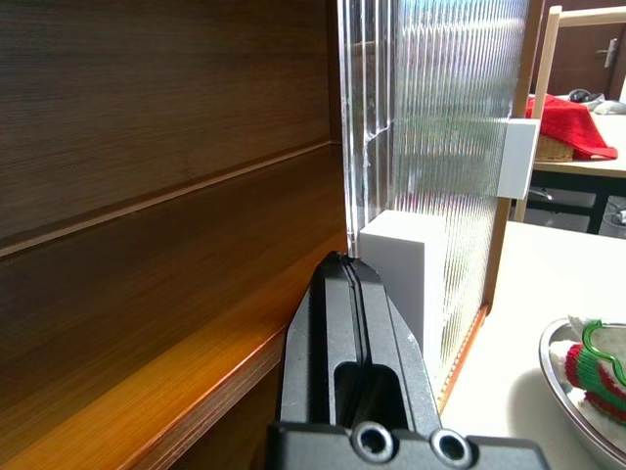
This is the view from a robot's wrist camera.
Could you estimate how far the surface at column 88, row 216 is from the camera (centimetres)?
Along the camera's viewing axis, the surface at column 88, row 216 is 24.3 cm out.

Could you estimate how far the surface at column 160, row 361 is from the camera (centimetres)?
Along the camera's viewing axis, the surface at column 160, row 361 is 13.2 cm out.

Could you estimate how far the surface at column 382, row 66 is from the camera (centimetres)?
Along the camera's viewing axis, the surface at column 382, row 66 is 9.7 cm out.

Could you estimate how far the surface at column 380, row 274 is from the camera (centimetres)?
Along the camera's viewing axis, the surface at column 380, row 274 is 10.4 cm out.

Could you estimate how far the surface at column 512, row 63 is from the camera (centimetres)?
Along the camera's viewing axis, the surface at column 512, row 63 is 21.9 cm out.

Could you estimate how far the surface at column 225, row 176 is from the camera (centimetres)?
Along the camera's viewing axis, the surface at column 225, row 176 is 27.9 cm out.

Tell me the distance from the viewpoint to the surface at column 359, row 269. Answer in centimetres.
Measured from the camera, the surface at column 359, row 269 is 9.6 cm away.

